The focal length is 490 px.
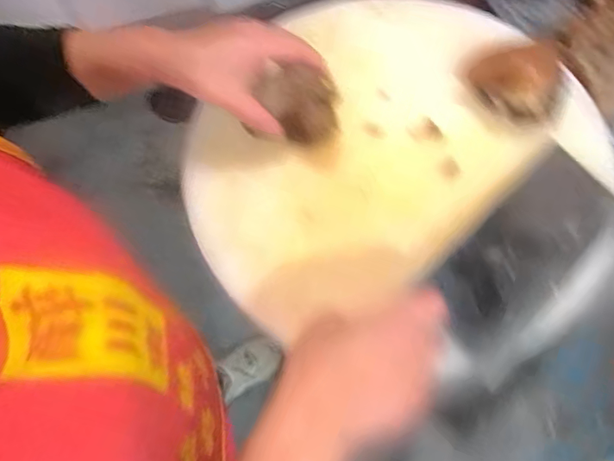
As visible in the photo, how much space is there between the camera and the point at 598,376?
42.8 centimetres

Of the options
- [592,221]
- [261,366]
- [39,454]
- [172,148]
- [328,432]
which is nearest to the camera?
[39,454]

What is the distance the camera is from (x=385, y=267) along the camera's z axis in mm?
375

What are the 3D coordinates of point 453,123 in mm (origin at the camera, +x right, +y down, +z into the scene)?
(134, -99, 445)

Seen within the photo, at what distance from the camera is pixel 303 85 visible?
0.41 metres

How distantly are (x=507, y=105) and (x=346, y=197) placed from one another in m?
0.17

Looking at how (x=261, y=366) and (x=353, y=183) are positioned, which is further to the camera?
(x=261, y=366)

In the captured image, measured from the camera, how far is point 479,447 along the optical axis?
0.42 metres

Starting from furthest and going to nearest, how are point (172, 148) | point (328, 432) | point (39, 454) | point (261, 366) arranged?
1. point (172, 148)
2. point (261, 366)
3. point (328, 432)
4. point (39, 454)

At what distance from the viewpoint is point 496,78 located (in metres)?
0.42

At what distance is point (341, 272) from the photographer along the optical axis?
38.3cm

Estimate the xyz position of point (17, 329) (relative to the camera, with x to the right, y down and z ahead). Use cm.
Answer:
(-12.0, 4.1, 21.5)

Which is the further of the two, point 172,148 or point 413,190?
point 172,148

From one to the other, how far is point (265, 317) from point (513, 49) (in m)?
0.32

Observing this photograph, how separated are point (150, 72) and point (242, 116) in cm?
7.6

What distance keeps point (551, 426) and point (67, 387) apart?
379mm

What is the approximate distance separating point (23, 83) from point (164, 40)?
120mm

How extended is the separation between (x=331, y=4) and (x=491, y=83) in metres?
0.20

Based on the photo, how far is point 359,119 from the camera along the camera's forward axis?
454 millimetres

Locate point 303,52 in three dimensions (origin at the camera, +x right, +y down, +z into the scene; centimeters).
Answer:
(-0.2, -15.0, 41.4)

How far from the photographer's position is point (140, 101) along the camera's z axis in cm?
147.4

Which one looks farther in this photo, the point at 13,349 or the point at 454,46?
the point at 454,46

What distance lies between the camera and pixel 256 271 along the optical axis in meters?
0.40
